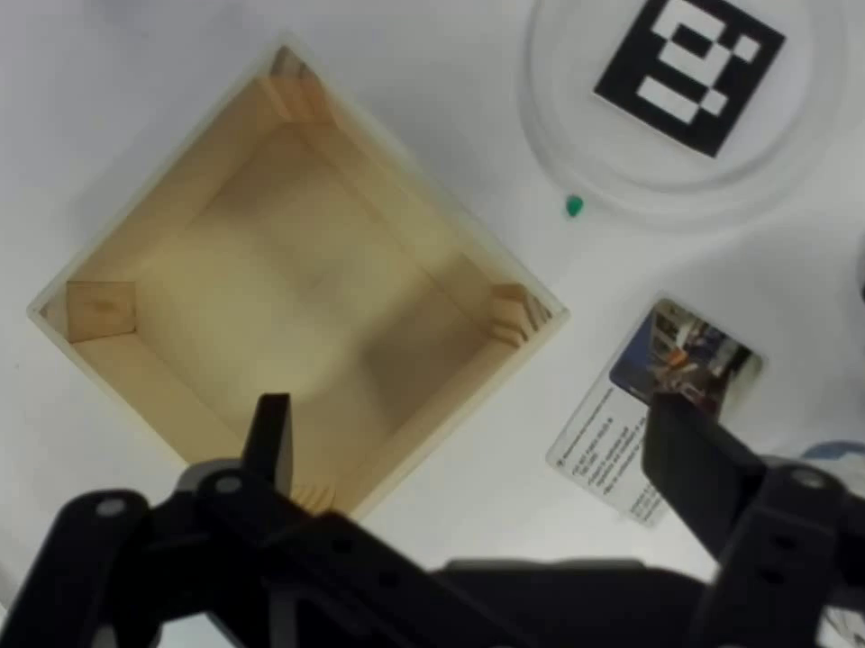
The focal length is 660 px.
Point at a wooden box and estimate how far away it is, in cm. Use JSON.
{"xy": [285, 260], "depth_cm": 27.3}
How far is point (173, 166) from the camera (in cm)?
21.9
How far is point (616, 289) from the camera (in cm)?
26.8
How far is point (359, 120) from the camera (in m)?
0.223
